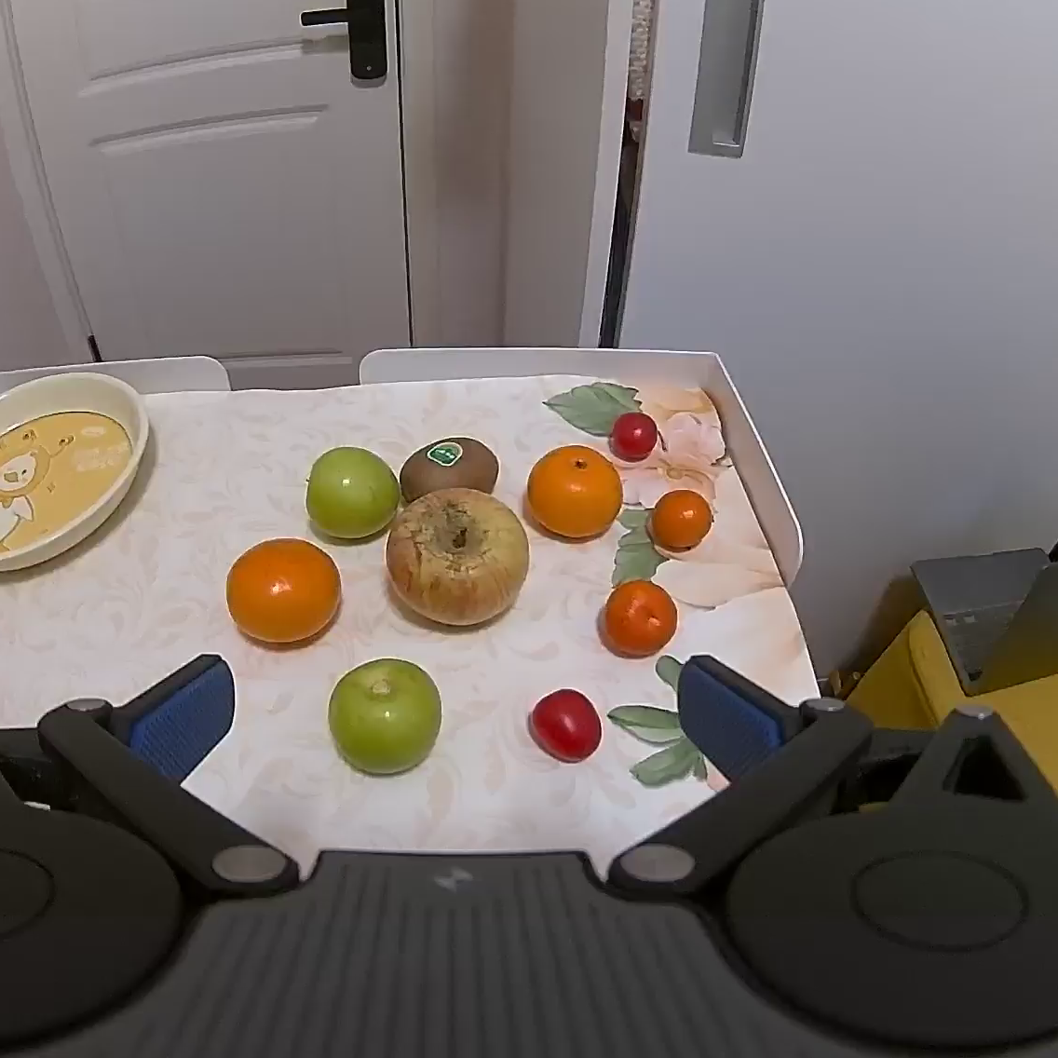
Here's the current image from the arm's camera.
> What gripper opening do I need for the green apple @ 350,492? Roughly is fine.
Around 6 cm.
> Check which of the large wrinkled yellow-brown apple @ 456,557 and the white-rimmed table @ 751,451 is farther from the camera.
The white-rimmed table.
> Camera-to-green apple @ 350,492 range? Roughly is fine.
Around 40 cm.
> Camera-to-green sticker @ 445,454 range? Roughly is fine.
Around 42 cm.
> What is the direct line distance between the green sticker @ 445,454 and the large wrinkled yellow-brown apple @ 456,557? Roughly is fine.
Around 10 cm.
